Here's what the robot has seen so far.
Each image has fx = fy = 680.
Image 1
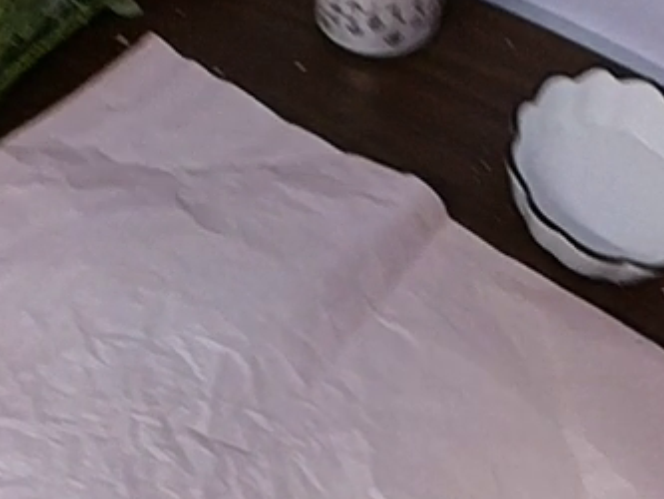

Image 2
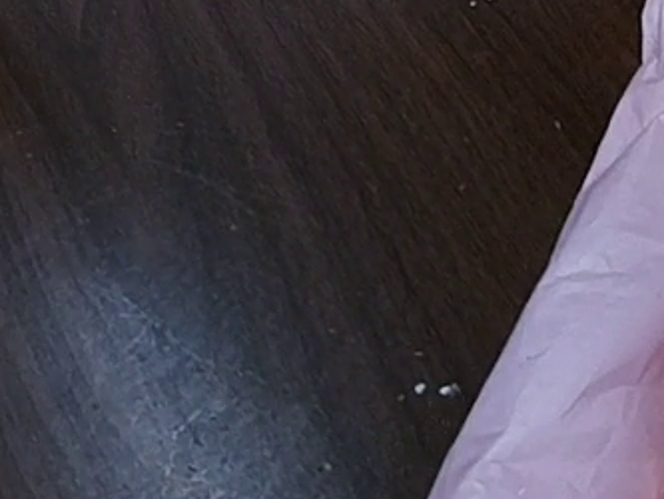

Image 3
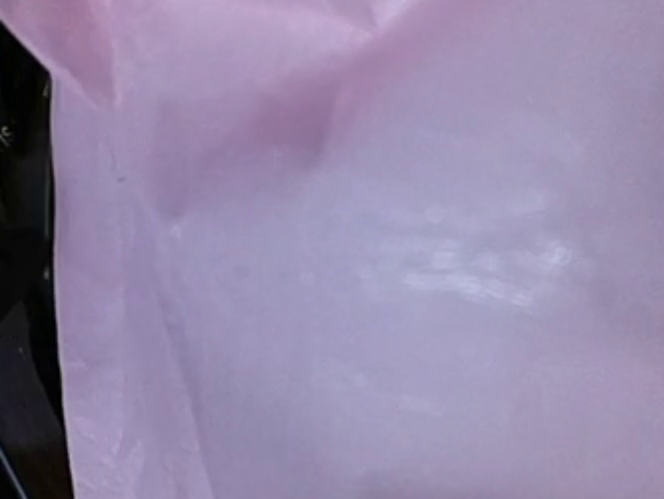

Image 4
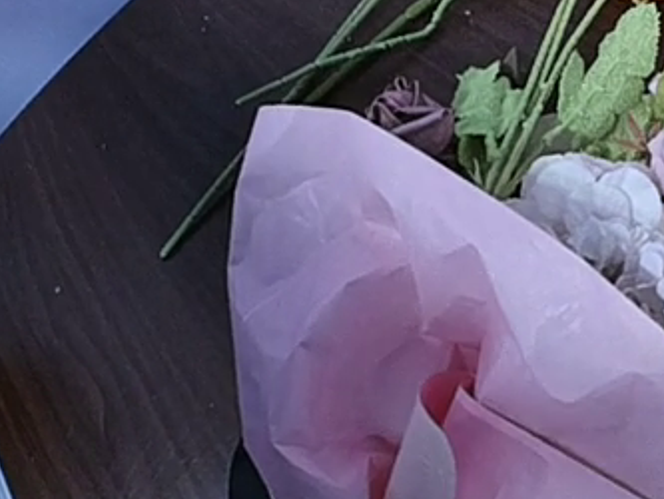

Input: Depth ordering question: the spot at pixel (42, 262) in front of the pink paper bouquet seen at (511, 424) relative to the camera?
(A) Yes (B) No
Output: B
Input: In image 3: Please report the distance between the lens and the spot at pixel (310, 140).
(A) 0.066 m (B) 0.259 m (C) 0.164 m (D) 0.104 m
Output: C
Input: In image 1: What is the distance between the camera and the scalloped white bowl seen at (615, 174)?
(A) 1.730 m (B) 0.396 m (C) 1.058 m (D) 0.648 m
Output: B
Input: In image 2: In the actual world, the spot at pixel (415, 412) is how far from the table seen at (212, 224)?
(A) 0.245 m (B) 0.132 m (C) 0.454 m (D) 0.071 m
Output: D
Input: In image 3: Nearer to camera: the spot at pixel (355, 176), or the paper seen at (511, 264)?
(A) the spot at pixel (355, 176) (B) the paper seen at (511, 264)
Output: B
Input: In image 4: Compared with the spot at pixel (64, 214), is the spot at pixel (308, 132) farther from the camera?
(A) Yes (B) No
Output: B
